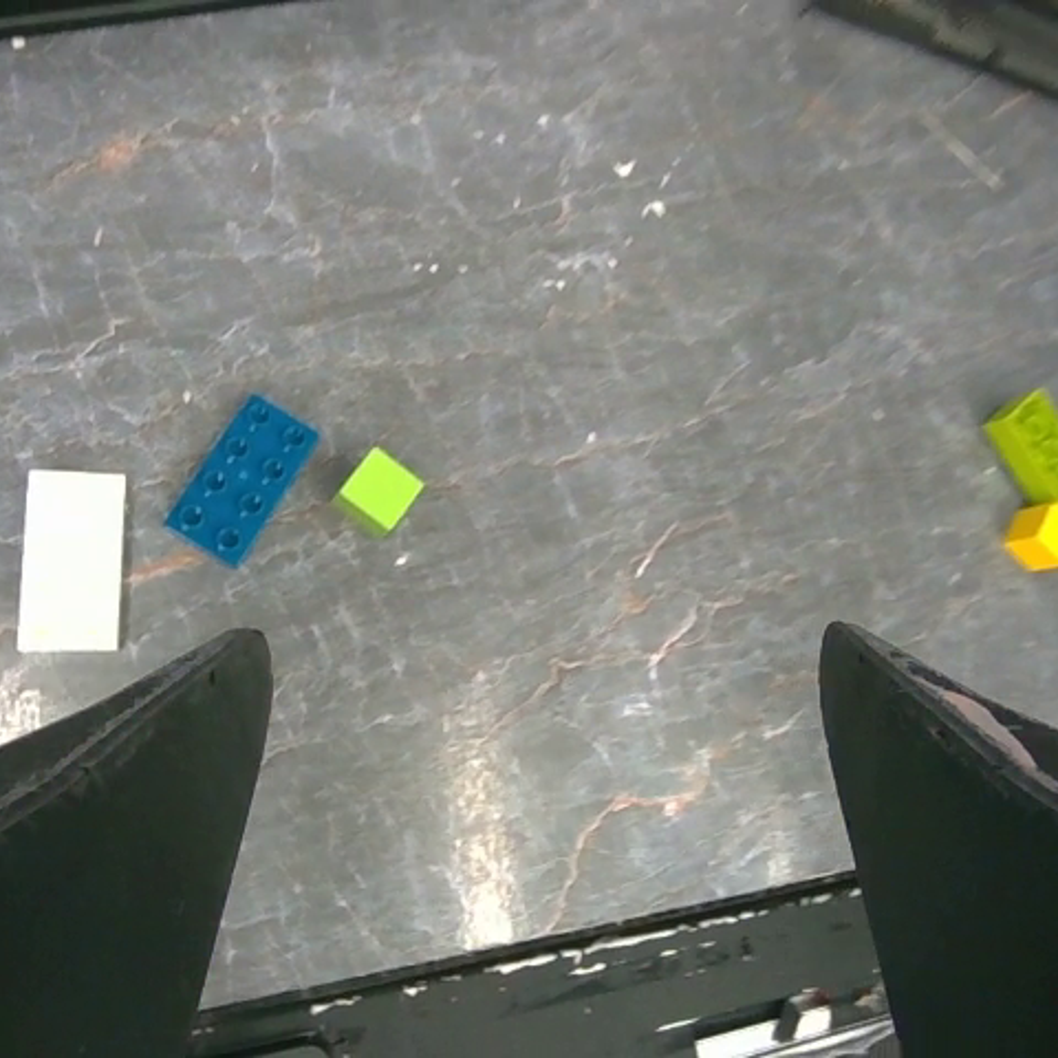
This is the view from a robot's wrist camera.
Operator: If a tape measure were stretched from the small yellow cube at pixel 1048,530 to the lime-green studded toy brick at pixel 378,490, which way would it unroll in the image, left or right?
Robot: left
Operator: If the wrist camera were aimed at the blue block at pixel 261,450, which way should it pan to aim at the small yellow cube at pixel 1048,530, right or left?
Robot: right
